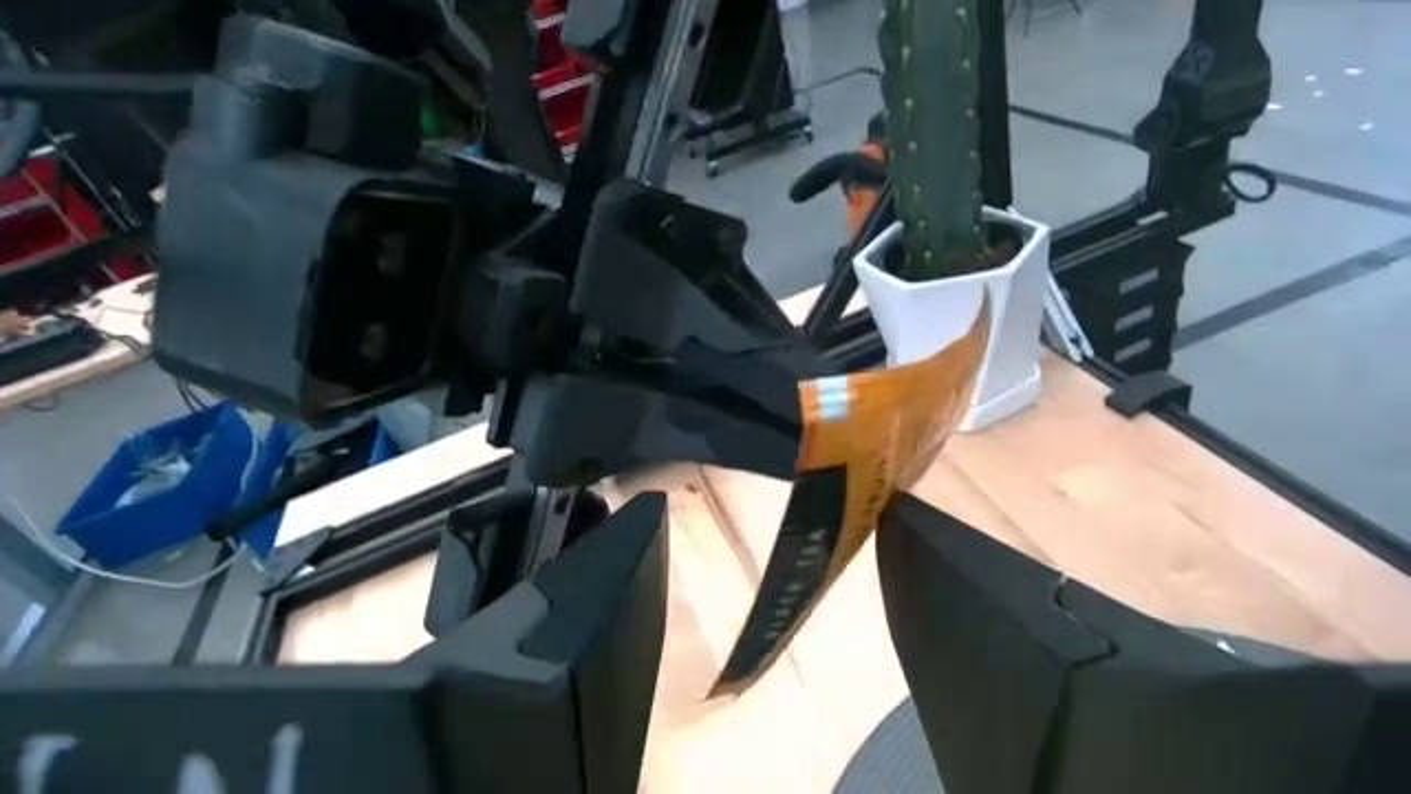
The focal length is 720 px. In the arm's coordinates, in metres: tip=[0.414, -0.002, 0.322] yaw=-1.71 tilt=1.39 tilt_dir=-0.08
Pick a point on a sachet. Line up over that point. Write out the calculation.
Sachet: at (882, 420)
Going straight down, the gripper lands: below the image
Error right in the image ≈ 0.019 m
Error up in the image ≈ -0.006 m (measured in the arm's xy plane; from this camera angle, the point appears above the landing spot)
Image right, in the arm's axes = (cos(yaw), sin(yaw)) = (cos(-1.71), sin(-1.71)) = (-0.139, -0.990)
Image up, in the arm's axes = (-sin(yaw), cos(yaw)) = (0.990, -0.139)
Move = error right * image right + error up * image up = 0.019 * (-0.139, -0.990) + (-0.006) * (0.990, -0.139) = (-0.009, -0.018) m
Goal = tip + move = (0.414, -0.002) + (-0.009, -0.018) = (0.405, -0.020) m
Distance to move = sqrt((-0.009)^2 + (-0.018)^2) = 0.02012 m
Lined up before the move (within 0.02 m)? 0.02012 >= 0.02, so no
